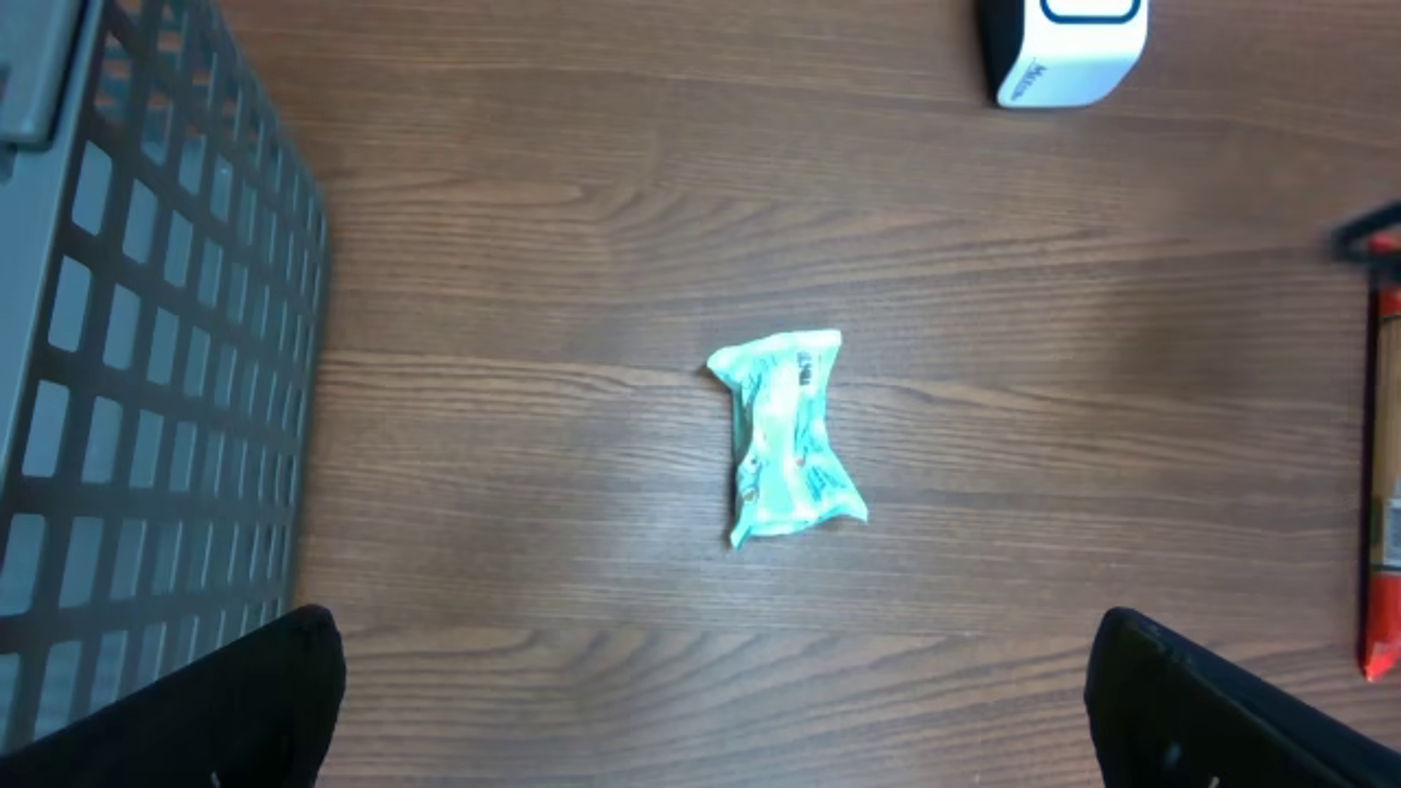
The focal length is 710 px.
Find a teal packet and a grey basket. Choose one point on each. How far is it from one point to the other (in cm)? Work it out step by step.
Teal packet: at (795, 491), depth ~ 42.4 cm
Grey basket: at (163, 215), depth ~ 24.5 cm
Gap across the image ~ 27.1 cm
Depth gap = 42.4 - 24.5 = 17.9 cm
Distance = sqrt(gap across the image**2 + depth gap**2) = sqrt(27.1**2 + 17.9**2) = 32.5 cm
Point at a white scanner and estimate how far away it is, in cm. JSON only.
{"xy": [1062, 44], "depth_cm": 46.9}
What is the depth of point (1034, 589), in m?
0.452
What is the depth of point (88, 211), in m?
0.209
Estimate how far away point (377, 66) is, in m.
0.477
